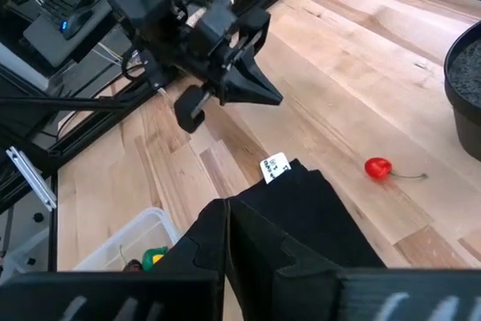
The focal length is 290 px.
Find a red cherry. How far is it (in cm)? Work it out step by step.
Position in the image: (377, 165)
Opposite edges: (372, 177), (382, 158)
Apparent span = sqrt((382 - 372)**2 + (177 - 158)**2) = 21 px
True span ~ 2.3 cm
Depth = focal length * true span / apparent span = 290 * 2.3 / 21 = 31.8 cm
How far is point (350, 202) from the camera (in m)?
0.315
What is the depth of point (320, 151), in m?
0.364
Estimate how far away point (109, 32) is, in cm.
94.8
